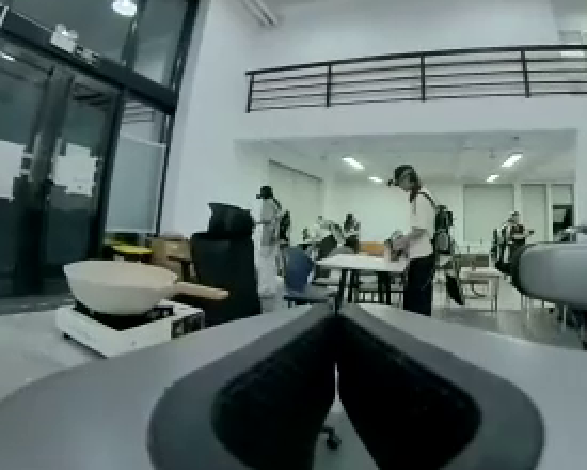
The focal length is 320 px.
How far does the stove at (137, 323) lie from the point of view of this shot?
It's 86.3 centimetres away.
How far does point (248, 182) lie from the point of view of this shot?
It's 573.6 centimetres away.
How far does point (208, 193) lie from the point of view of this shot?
It's 481.7 centimetres away.
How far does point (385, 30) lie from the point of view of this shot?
It's 420.5 centimetres away.
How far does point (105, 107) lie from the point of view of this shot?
It's 339.9 centimetres away.
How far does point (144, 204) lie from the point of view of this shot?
It's 425.7 centimetres away.
